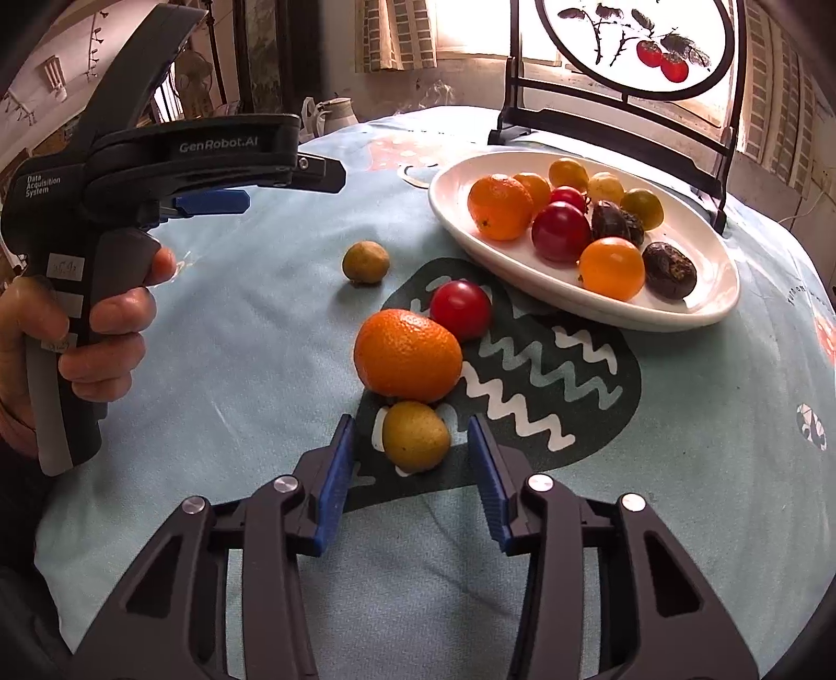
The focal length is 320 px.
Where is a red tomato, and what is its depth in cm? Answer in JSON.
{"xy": [461, 308], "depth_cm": 15.0}
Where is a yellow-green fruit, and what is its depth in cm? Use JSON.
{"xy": [415, 435], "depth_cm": 11.2}
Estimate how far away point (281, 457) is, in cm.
12.6
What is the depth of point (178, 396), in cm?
14.7
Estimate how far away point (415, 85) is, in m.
0.983
